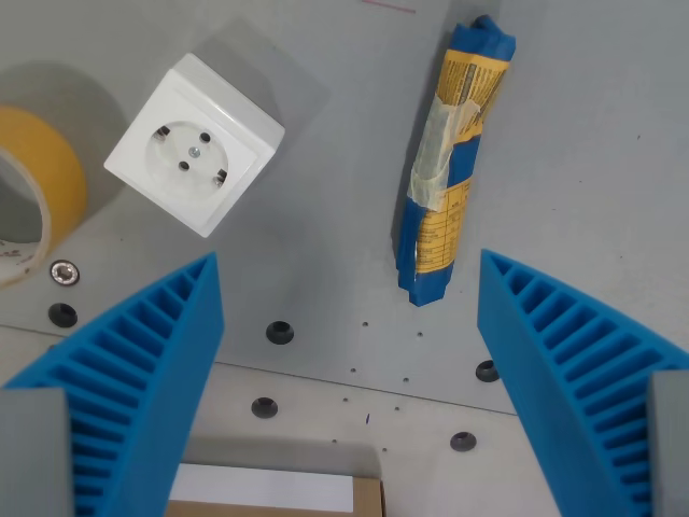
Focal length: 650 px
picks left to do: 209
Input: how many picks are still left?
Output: 209 picks
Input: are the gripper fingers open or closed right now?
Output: open, with a wide gap
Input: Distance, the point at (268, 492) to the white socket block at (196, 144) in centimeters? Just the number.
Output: 25.0
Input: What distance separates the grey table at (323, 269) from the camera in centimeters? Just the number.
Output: 40.0
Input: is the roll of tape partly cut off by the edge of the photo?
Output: yes, it runs off the left edge.
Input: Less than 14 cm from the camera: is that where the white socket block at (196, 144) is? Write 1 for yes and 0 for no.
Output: 0
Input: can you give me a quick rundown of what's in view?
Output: a grey work surface with some dark round holes has a white power socket, a roll of yellow tape and a long blue packet with yellow-orange labels on it. part of a cardboard box with a white strip shows at the bottom edge. two blue ribbed gripper fingers reach in from the left and right.
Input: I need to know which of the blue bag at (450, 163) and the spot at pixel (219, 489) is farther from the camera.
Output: spot at pixel (219, 489)
